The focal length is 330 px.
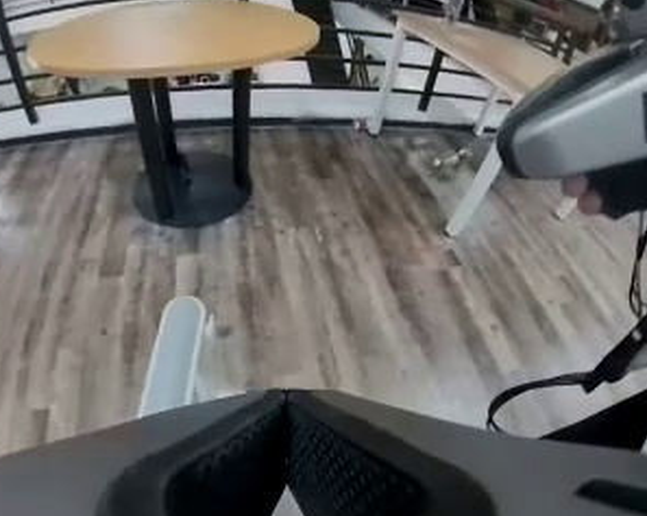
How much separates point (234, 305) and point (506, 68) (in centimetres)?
132.2

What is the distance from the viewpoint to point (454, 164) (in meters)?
1.961

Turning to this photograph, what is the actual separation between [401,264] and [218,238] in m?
0.757

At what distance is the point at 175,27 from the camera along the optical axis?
82.0 cm

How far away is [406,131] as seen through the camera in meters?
2.124

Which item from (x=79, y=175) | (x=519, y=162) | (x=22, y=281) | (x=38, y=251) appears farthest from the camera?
(x=79, y=175)

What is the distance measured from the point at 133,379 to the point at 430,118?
7.594 ft

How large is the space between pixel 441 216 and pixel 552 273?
2.058 ft

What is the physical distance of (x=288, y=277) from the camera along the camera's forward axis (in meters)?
1.219

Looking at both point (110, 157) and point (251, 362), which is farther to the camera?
point (110, 157)

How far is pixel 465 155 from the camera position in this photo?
6.595 ft

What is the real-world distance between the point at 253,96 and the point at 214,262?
1.266m

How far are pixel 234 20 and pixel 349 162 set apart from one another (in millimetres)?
990

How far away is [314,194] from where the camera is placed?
1546mm

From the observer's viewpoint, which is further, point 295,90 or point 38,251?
point 295,90

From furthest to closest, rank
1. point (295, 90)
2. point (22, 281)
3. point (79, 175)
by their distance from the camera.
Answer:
1. point (295, 90)
2. point (79, 175)
3. point (22, 281)

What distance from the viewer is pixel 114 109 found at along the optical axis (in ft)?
5.340

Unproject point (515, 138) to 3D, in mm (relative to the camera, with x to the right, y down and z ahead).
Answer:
(79, -47, 120)

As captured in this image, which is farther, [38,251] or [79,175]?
[79,175]

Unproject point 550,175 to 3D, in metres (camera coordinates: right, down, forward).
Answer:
(0.095, -0.033, 0.123)

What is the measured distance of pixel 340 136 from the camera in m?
1.941

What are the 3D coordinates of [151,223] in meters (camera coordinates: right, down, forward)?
(-0.716, -0.140, 1.250)

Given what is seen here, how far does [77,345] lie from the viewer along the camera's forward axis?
88.5 cm
